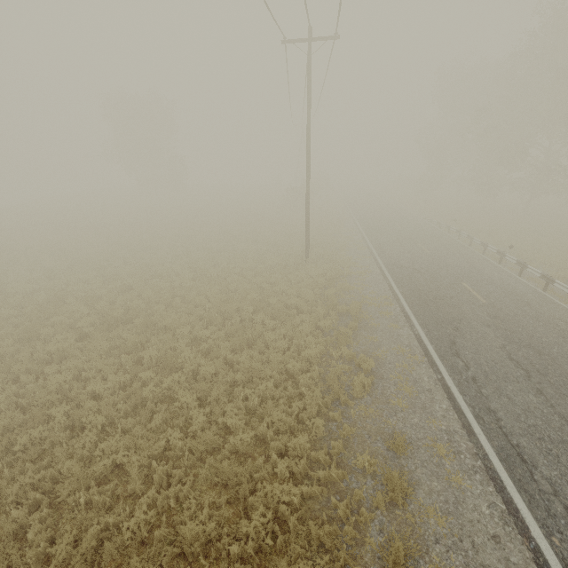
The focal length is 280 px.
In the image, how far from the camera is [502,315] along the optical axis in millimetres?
12055

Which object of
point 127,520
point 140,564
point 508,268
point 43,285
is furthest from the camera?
point 508,268

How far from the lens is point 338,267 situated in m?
16.5

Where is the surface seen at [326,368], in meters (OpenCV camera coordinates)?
(1.44, 2.89, 9.67)

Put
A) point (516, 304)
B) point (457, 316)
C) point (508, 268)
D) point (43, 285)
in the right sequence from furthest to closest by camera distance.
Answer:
point (508, 268) > point (43, 285) > point (516, 304) > point (457, 316)

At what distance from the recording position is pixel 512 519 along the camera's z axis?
5539 millimetres

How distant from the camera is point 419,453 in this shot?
6832mm

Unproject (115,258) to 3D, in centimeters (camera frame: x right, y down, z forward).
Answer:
(-1129, -170, 1906)

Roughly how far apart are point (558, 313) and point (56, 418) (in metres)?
18.6

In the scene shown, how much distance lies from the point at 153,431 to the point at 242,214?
28.5 m

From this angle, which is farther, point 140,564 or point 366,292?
point 366,292

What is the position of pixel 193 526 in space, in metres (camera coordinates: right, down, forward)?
(-1.64, 4.41, 5.16)

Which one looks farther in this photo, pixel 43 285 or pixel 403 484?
pixel 43 285

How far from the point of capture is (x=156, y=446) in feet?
22.3

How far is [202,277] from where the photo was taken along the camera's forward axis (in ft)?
54.3

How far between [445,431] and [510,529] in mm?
2121

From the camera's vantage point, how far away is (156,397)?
8453 mm

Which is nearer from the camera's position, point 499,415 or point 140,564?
point 140,564

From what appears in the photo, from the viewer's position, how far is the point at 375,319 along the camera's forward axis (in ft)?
40.5
